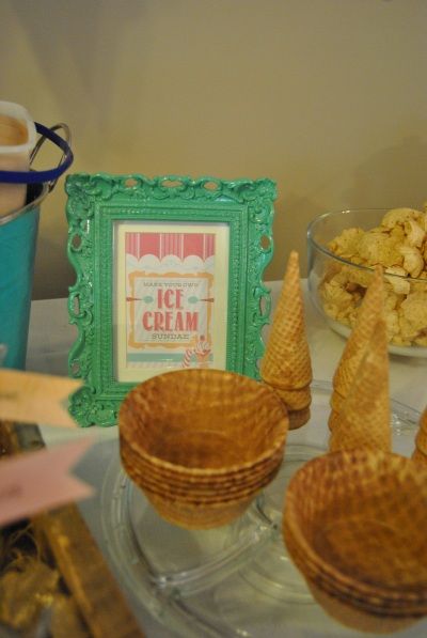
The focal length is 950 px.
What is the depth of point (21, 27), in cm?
103.8
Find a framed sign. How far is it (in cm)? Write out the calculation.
Pixel: (163, 280)
Opposite edges: (76, 419), (225, 182)
Span in the image = √((225 − 76)² + (419 − 182)²) = 280 px
Real span ≈ 26.4 cm
Distance from the camera = focal length × real span ÷ span in the image = 950 × 26.4 ÷ 280 = 89.6 cm
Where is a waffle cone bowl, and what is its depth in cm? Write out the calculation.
Pixel: (202, 444)
Opposite edges: (121, 450), (285, 435)
Span in the image = √((285 − 121)² + (450 − 435)²) = 165 px
Real span ≈ 13.4 cm
Distance from the camera = focal length × real span ÷ span in the image = 950 × 13.4 ÷ 165 = 77.2 cm
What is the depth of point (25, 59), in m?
1.054
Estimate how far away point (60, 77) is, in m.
1.079
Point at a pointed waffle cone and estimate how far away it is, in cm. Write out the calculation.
Pixel: (359, 339)
Opposite edges: (333, 407), (381, 268)
Span in the image = √((381 − 333)² + (407 − 268)²) = 147 px
Real span ≈ 12.2 cm
Distance from the camera = focal length × real span ÷ span in the image = 950 × 12.2 ÷ 147 = 78.8 cm
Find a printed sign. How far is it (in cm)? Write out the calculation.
Pixel: (172, 301)
Opposite edges: (170, 369), (174, 231)
Span in the image = √((174 − 170)² + (369 − 231)²) = 138 px
Real span ≈ 13.1 cm
Distance from the camera = focal length × real span ÷ span in the image = 950 × 13.1 ÷ 138 = 90.2 cm
